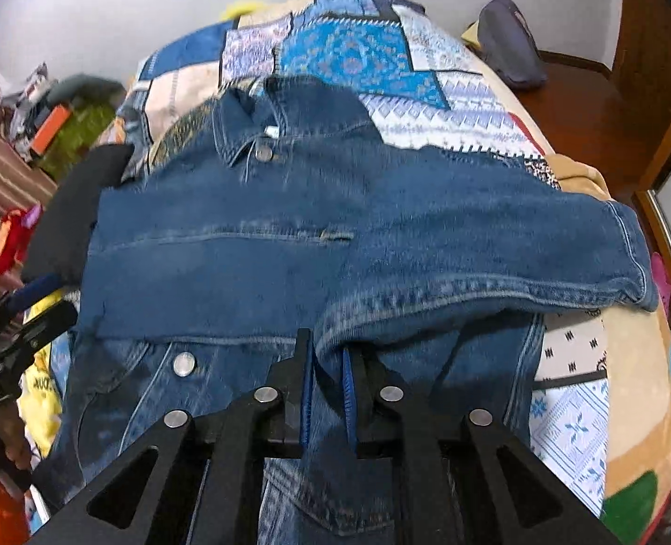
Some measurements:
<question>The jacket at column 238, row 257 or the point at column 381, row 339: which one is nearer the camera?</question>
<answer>the point at column 381, row 339</answer>
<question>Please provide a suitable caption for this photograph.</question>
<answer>A black gripper reaches toward a blue denim garment spread over patterned fabric.</answer>
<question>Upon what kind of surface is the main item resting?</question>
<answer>It rests on a patchwork-style patterned cloth in blue, white and other colours.</answer>
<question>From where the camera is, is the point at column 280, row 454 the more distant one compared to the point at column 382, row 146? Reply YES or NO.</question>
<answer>NO</answer>
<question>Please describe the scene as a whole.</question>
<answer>A blue denim garment with metal buttons lies partly folded on a colourful patterned cloth, with the two black jaws of a gripper positioned over its lower part. Assorted colourful items are piled along the left side, while a grey bag-like object and a reddish-brown floor are visible toward the upper right. Another dark mechanical part and part of a hand appear at the left edge.</answer>
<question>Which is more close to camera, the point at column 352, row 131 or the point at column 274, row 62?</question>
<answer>the point at column 352, row 131</answer>
